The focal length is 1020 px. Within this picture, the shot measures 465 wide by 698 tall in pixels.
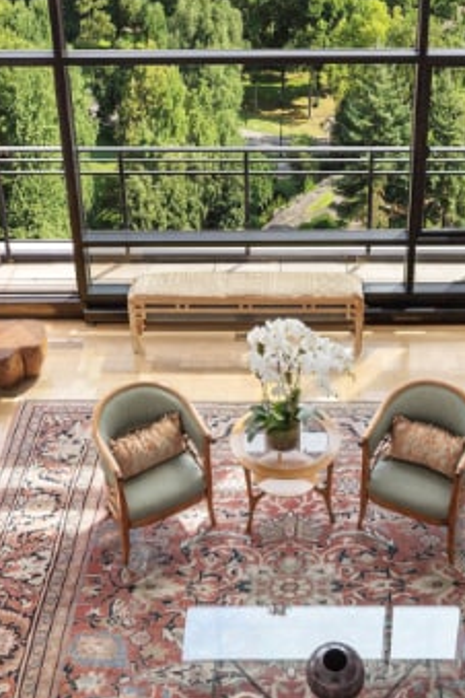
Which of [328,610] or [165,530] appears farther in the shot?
[165,530]

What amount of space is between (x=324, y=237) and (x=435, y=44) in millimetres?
1735

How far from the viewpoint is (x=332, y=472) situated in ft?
20.4

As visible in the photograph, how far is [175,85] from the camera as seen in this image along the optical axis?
280 inches

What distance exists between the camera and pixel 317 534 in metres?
6.10

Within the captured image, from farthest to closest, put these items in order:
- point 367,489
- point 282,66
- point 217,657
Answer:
1. point 282,66
2. point 367,489
3. point 217,657

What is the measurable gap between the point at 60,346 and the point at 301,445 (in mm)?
2574

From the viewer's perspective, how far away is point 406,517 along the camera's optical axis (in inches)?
239

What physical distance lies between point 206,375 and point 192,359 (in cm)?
24

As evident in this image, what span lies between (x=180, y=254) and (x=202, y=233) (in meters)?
0.24

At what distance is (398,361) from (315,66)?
221 centimetres

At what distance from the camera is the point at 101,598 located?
19.1 feet

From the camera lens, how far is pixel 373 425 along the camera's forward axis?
19.3ft

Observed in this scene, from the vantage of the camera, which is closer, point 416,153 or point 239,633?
point 239,633

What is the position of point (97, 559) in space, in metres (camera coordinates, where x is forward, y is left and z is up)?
(6.05, 0.75, -1.15)

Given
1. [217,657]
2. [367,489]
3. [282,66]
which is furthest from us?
[282,66]

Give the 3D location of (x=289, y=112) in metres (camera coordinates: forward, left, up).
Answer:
(7.20, -0.41, 1.70)

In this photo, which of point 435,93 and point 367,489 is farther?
point 435,93

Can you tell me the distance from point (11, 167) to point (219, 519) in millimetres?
3165

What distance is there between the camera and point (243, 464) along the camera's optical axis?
19.4 ft

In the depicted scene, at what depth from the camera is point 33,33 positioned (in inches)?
275

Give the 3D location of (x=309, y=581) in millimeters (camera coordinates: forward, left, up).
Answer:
(5799, -423, -1229)

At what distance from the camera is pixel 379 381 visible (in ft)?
23.8
